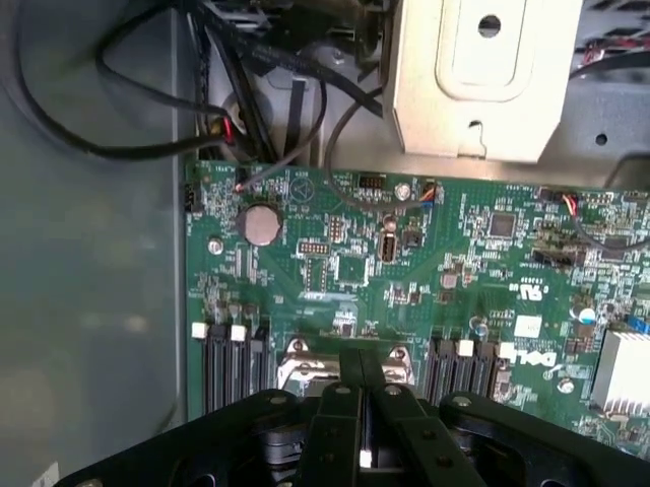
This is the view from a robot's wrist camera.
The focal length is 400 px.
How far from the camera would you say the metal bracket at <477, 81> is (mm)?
The camera is 111 mm from the metal bracket at <477, 81>.
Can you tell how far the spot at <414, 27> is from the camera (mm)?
Maybe 109 mm.
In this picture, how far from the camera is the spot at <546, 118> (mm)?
I'd say 112 mm.
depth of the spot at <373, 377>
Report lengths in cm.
Around 12.3 cm.
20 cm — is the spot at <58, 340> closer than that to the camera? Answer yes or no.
yes
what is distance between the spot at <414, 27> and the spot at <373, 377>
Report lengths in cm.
Straight line: 10.2 cm.
